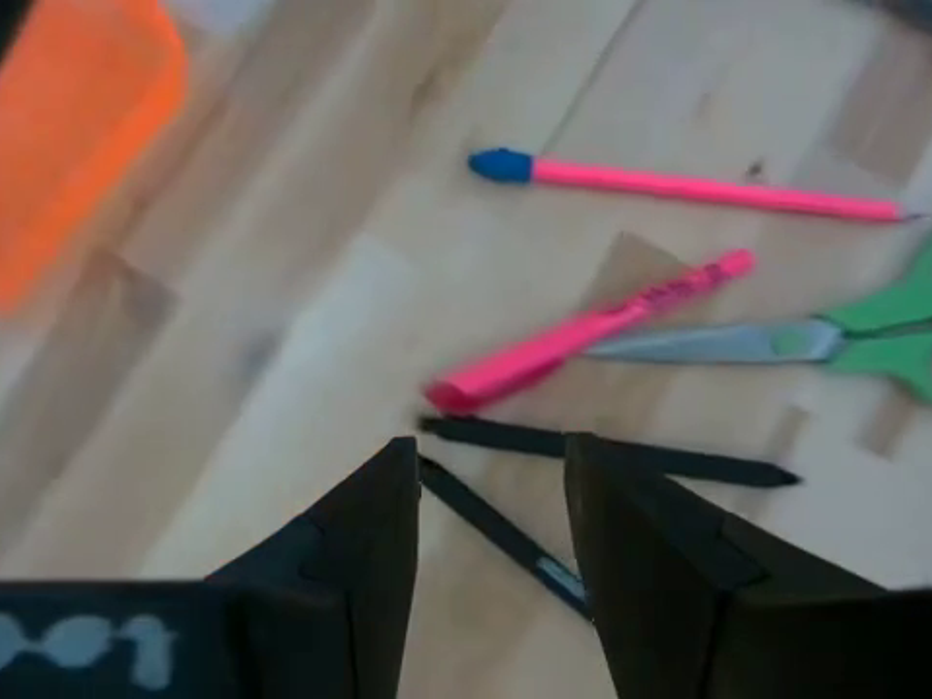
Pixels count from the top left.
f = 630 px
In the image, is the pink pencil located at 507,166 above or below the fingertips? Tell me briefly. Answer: In the image, the pink pencil located at 507,166 is above the fingertips.
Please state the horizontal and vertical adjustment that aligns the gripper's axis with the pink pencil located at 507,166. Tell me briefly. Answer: 1.5cm to the right and 4.1cm up, roughly.
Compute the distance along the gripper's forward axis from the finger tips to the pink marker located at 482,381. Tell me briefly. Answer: 11.9cm in the pointing direction.
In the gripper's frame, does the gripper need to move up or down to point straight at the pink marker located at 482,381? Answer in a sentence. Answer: Shift down.
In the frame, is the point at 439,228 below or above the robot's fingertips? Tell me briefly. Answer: In the frame, the point at 439,228 is above the robot's fingertips.
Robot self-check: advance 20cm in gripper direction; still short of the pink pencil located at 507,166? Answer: no
